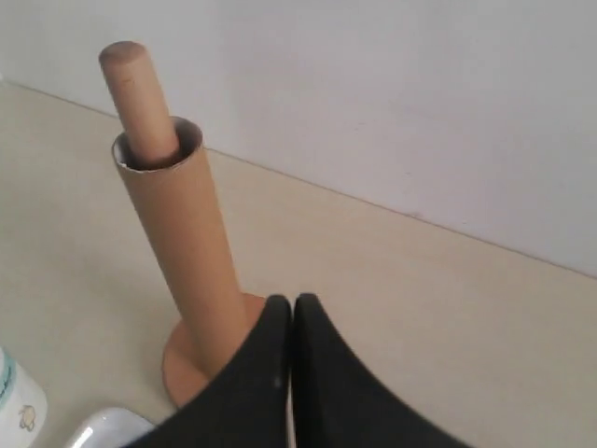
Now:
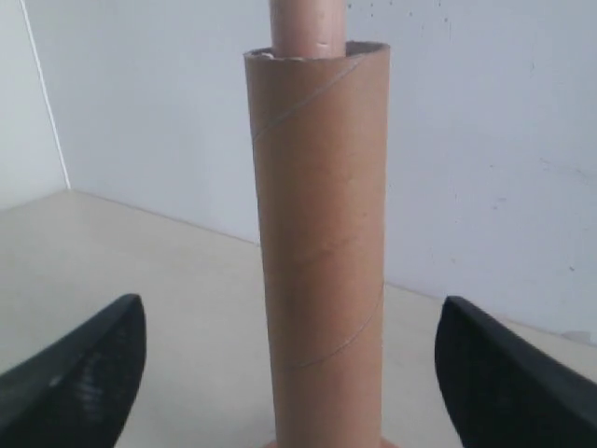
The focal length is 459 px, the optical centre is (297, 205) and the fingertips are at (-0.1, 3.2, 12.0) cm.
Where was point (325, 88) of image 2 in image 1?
[158, 184]
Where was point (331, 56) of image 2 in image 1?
[163, 155]
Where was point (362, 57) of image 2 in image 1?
[178, 165]
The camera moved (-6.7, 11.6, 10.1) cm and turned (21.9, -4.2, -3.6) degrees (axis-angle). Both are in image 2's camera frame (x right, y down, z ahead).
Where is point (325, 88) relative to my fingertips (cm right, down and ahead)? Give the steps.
In image 1: (158, 184)
Lens distortion: small
With the camera's turn undone = (158, 184) rotated by (-21.9, 4.2, 3.6) degrees = (184, 356)
Shift in y = 356 - 88 = 268 px
Pixels from centre = 356 - 205 = 151 px
Depth = (focal length * move down - pixels from centre * move ahead) / shift = (459 * 11.6 - 151 * 10.1) / 268 = (5324.4 - 1525.1) / 268 = 3799.3 / 268 = 14.2 cm
Right of the camera = (x - centre x) * depth / focal length = (325 - 297) * 14.2 / 459 = 0.9 cm
Down from the camera = (y - centre y) * depth / focal length = (88 - 205) * 14.2 / 459 = -3.6 cm
From the fingertips = (right, down, depth) - fingertips = (0.9, -3.6, 14.2) - (-0.1, 3.2, 12.0) = (1.0, -6.8, 2.2) cm
Between the fingers? no
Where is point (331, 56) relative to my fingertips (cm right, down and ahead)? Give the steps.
In image 1: (163, 155)
Lens distortion: small
With the camera's turn undone = (163, 155) rotated by (-21.9, 4.2, 3.6) degrees = (194, 326)
Shift in y = 326 - 56 = 270 px
Pixels from centre = 326 - 205 = 121 px
Depth = (focal length * move down - pixels from centre * move ahead) / shift = (459 * 11.6 - 121 * 10.1) / 270 = (5324.4 - 1222.1) / 270 = 4102.3 / 270 = 15.2 cm
Right of the camera = (x - centre x) * depth / focal length = (331 - 297) * 15.2 / 459 = 1.1 cm
Down from the camera = (y - centre y) * depth / focal length = (56 - 205) * 15.2 / 459 = -4.9 cm
From the fingertips = (right, down, depth) - fingertips = (1.1, -4.9, 15.2) - (-0.1, 3.2, 12.0) = (1.2, -8.1, 3.2) cm
Between the fingers? no
